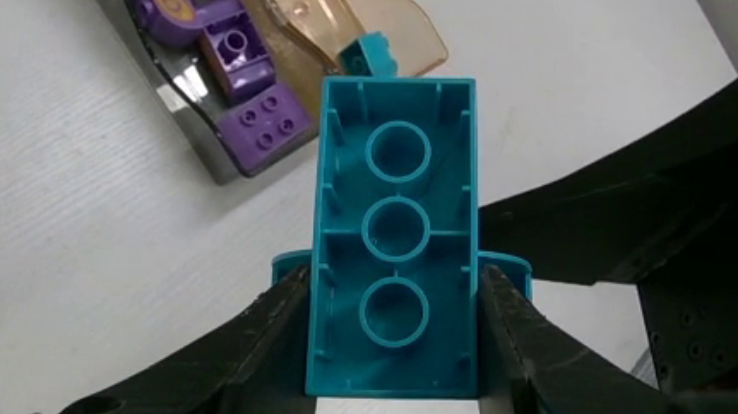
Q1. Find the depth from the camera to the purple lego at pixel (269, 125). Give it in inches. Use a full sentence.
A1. The purple lego at pixel (269, 125) appears at a camera distance of 15.3 in.

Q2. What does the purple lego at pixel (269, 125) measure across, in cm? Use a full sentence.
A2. The estimated width of the purple lego at pixel (269, 125) is 3.5 cm.

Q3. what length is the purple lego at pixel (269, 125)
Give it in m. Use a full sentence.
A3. The estimated length of the purple lego at pixel (269, 125) is 0.051 m.

